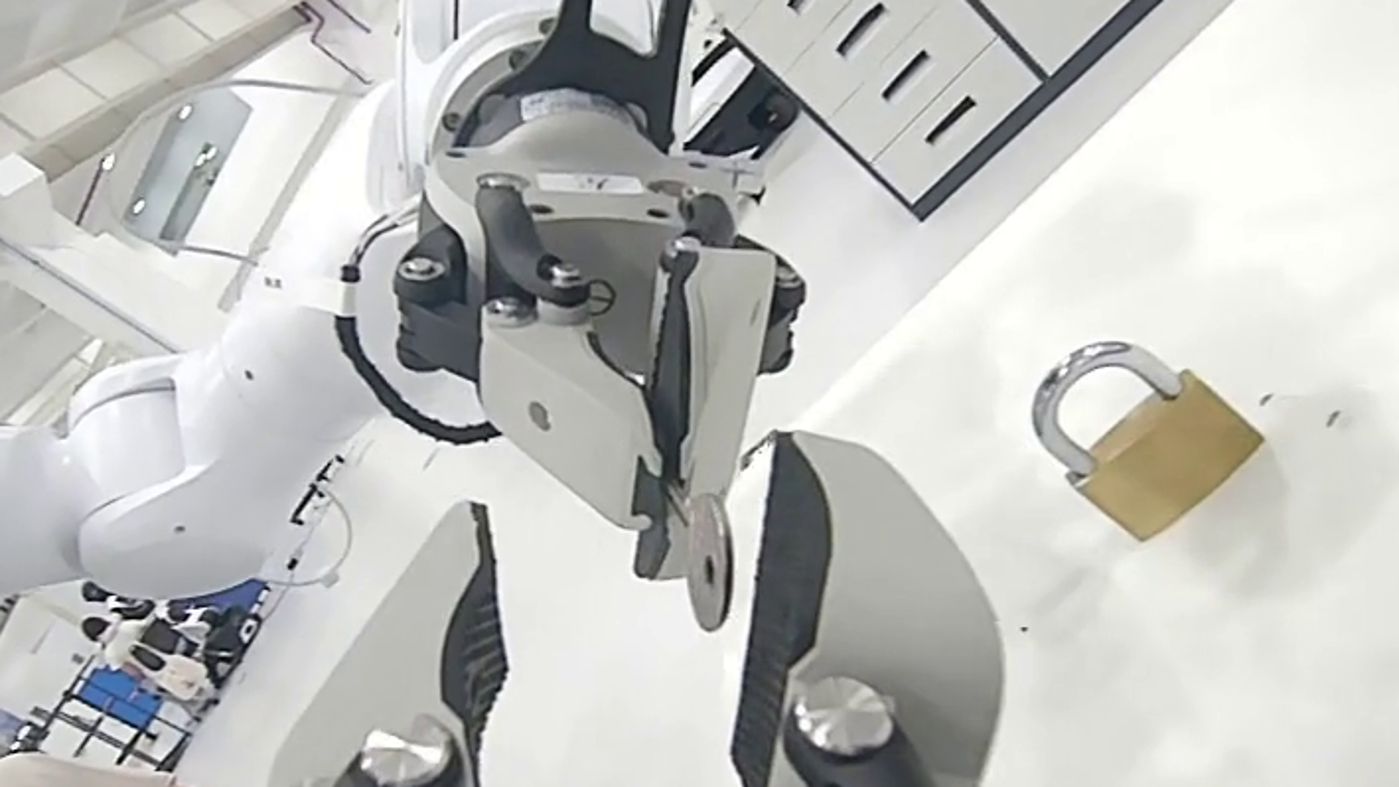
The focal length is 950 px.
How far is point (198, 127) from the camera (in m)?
4.989
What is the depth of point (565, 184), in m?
0.211
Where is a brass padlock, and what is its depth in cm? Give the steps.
Position in the image: (1153, 458)
Edge pixels: (1075, 489), (1191, 373)
Size in the image = √((1191 - 1075)² + (489 - 373)²) = 164 px
Actual size ≈ 4.5 cm
Depth = focal length × actual size / size in the image = 950 × 4.5 / 164 = 26.1 cm
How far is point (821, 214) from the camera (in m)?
2.757
